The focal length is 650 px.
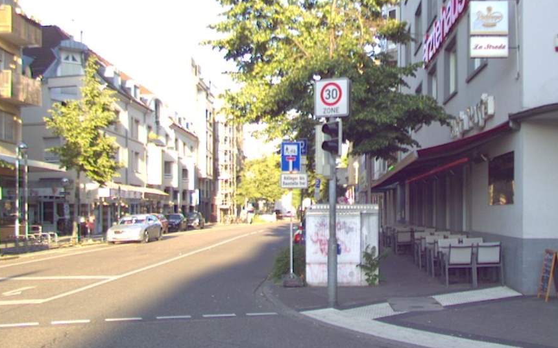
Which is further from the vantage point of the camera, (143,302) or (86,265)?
(86,265)

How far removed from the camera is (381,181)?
1972 cm

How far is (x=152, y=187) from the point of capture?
60.6 m

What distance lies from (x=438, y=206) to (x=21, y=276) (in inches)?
525

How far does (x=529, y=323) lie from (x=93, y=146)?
26794 mm

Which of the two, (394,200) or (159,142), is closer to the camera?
(394,200)

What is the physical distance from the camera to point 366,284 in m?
13.0

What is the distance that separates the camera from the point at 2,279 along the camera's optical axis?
15852mm

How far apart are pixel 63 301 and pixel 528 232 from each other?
839 centimetres

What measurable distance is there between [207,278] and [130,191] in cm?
4101

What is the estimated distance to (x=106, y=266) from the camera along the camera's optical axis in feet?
62.0

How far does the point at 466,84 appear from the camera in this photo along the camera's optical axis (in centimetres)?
1662

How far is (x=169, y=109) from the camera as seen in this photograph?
7007 centimetres

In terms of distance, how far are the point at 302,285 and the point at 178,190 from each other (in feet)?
194

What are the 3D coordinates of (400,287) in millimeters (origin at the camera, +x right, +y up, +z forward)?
(2550, -2314, 13356)

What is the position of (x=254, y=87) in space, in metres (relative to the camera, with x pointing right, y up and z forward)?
(-0.60, 2.07, 16.33)

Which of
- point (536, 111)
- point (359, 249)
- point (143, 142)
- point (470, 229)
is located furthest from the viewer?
point (143, 142)

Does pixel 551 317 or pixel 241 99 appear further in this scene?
pixel 241 99

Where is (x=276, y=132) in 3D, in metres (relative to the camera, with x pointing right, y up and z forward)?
(-0.05, 1.89, 30.82)

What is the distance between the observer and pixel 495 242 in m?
13.5

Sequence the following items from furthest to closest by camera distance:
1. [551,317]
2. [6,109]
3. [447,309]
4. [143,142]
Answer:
[143,142] > [6,109] > [447,309] > [551,317]

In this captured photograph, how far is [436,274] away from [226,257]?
8.59 metres

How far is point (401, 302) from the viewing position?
36.8 feet
